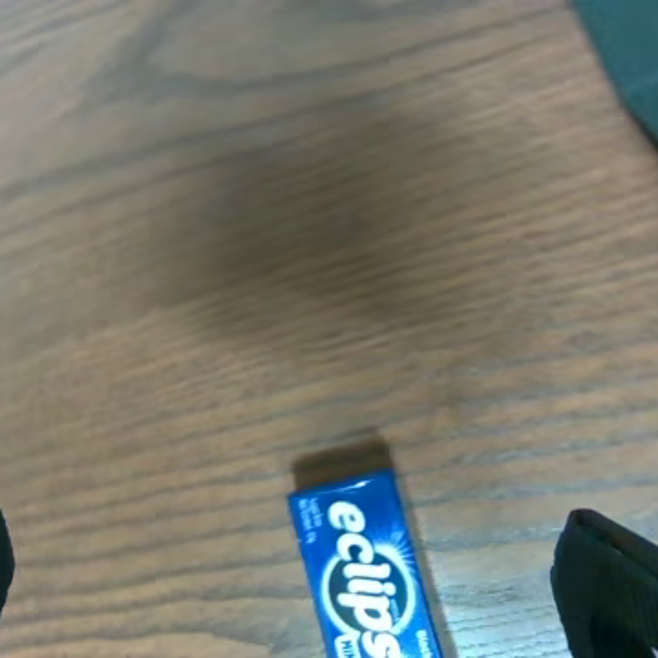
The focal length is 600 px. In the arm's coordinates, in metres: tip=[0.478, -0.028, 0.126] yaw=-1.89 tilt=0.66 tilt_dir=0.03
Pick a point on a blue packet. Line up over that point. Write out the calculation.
Blue packet: pixel (348, 512)
Spot straight below the gripper: (355, 480)
Offset right in the image ≈ -0.003 m
Offset up in the image ≈ -0.010 m
Image right, in the arm's axes = (cos(yaw), sin(yaw)) = (cos(-1.89), sin(-1.89)) = (-0.314, -0.949)
Image up, in the arm's axes = (-sin(yaw), cos(yaw)) = (0.949, -0.314)
Move = offset right × image right + offset up × image up = -0.003 × (-0.314, -0.949) + (-0.010) × (0.949, -0.314) = (-0.009, 0.006) m
Goal = tip + move = (0.478, -0.028) + (-0.009, 0.006) = (0.469, -0.022) m
Distance to move = √((-0.009)² + 0.006²) = 0.011 m
Lined up before moving (within 0.02 m)? 0.011 < 0.02, so yes
